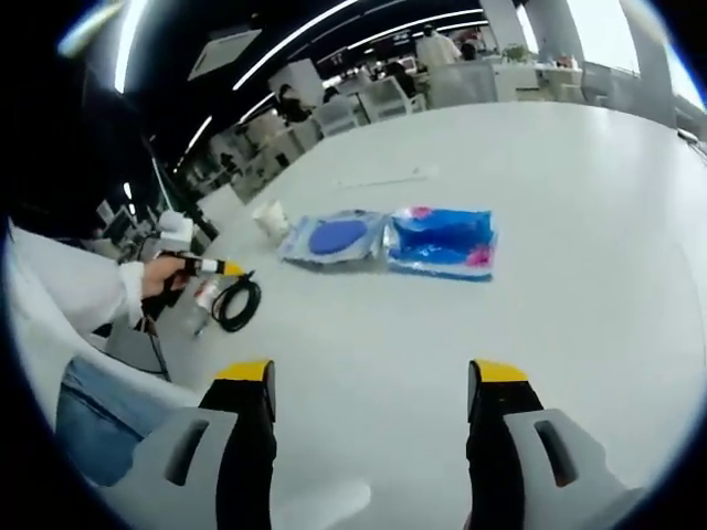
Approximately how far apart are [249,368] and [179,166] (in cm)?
579.9

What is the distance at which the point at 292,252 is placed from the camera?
39.8 cm

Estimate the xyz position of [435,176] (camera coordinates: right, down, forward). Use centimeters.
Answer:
(12.9, -15.3, 40.2)

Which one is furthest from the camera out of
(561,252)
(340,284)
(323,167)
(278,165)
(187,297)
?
(278,165)

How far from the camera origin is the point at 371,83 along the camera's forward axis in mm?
2092

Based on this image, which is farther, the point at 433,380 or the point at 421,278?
the point at 421,278

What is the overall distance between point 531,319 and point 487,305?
4.8cm

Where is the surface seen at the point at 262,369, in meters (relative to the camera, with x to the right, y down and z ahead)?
(-0.047, 0.050, 0.090)

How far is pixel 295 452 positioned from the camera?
16.3cm

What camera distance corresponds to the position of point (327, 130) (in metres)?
2.782

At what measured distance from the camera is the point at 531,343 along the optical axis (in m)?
0.155

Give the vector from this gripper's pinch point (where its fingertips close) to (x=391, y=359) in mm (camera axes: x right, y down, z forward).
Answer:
(13, 40, 78)

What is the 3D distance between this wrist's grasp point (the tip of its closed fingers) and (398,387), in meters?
0.082

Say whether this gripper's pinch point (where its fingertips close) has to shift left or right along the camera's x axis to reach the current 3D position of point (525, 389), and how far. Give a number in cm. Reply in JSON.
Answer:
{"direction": "right", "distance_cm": 5.4}

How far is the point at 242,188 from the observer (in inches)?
171.77

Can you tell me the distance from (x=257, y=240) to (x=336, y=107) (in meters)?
2.791

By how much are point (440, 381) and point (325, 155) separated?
88.5 cm

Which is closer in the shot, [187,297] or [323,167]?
[187,297]

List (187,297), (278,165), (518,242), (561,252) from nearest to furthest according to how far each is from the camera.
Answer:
(561,252), (518,242), (187,297), (278,165)

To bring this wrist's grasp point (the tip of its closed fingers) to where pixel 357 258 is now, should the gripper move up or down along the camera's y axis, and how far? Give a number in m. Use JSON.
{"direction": "up", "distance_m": 0.055}

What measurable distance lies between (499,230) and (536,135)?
0.365m

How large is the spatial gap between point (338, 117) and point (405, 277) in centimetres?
306.3

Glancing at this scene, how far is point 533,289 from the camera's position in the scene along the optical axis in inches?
7.37

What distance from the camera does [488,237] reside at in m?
0.232

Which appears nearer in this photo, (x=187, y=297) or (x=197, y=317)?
(x=197, y=317)

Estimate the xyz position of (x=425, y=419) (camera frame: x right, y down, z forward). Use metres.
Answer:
(0.049, 0.131, 0.154)

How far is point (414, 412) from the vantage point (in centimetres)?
16.1
